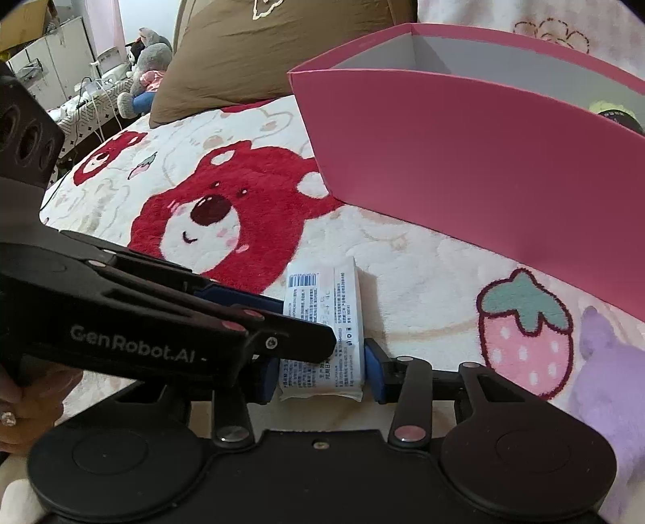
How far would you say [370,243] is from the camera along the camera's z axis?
201 mm

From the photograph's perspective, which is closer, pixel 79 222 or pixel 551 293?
pixel 551 293

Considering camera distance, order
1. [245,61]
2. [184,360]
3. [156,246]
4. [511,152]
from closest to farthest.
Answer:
[184,360], [511,152], [156,246], [245,61]

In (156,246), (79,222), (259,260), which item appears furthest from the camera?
(79,222)

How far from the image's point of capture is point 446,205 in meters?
0.170

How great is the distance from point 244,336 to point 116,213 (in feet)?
1.261

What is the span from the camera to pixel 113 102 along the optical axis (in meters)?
0.903

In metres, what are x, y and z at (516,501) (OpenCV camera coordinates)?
(0.033, 0.037, 0.032)

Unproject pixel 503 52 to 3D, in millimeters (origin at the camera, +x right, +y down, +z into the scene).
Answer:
(180, -225, 190)

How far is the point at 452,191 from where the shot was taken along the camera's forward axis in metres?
0.157

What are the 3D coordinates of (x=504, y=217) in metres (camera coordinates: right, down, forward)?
(0.104, -0.035, 0.145)

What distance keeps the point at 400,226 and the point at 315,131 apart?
8.9 centimetres

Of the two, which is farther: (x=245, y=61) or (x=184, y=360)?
(x=245, y=61)

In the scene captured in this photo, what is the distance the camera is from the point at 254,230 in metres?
0.236

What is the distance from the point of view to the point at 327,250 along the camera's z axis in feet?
0.677

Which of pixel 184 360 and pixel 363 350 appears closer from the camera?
pixel 184 360

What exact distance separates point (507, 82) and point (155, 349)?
35.6cm

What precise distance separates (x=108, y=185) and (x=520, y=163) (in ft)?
1.906

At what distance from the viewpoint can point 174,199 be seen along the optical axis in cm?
30.7

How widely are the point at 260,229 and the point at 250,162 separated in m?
0.122

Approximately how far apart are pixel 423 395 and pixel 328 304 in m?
0.078

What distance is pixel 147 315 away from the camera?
0.217 ft

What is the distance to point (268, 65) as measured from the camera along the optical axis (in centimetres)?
39.4
